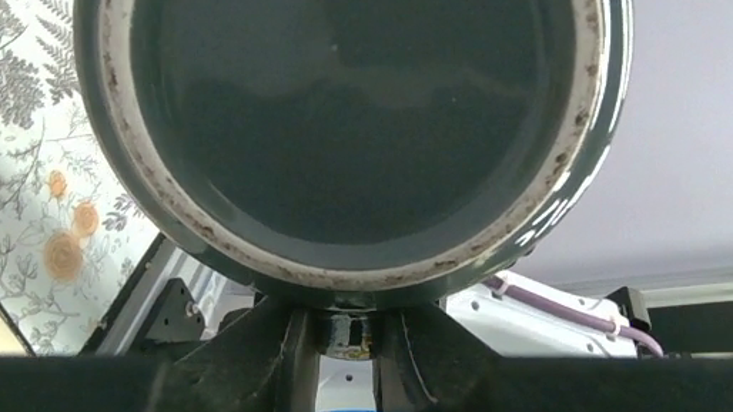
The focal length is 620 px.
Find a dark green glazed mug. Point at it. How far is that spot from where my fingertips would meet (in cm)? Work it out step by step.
Where the fingertips would meet: pixel (353, 258), depth ≈ 14.9 cm
Dark green glazed mug: pixel (352, 3), depth ≈ 9.0 cm
Ahead = object depth - fingertip depth = 9.0 - 14.9 = -5.9 cm
Right of the fingertips ≈ 0.1 cm
Down from the fingertips ≈ -4.5 cm
Distance = √(ahead² + right² + down²) = √((-5.9)² + 0.1² + (-4.5)²) = 7.4 cm
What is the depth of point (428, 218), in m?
0.10
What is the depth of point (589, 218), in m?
0.76
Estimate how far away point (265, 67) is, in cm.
9.2
